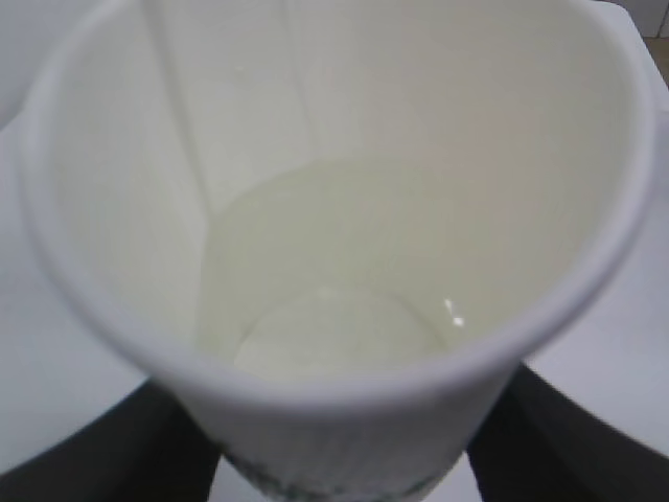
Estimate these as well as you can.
[INFO] the spot at pixel (x=50, y=428) camera range: 10.6 inches
[INFO] the spot at pixel (x=637, y=384) distance from lens: 10.3 inches
[INFO] spatial distance the spot at pixel (x=50, y=428) to the spot at pixel (x=24, y=367): 1.9 inches
[INFO] the spot at pixel (x=651, y=327) camera range: 11.2 inches
[INFO] depth to the spot at pixel (x=29, y=378): 11.5 inches
[INFO] the spot at pixel (x=24, y=367) observed depth: 11.7 inches
[INFO] spatial distance the spot at pixel (x=51, y=374) to the spot at pixel (x=651, y=327): 13.1 inches
[INFO] viewer distance to the spot at pixel (x=42, y=333): 12.3 inches
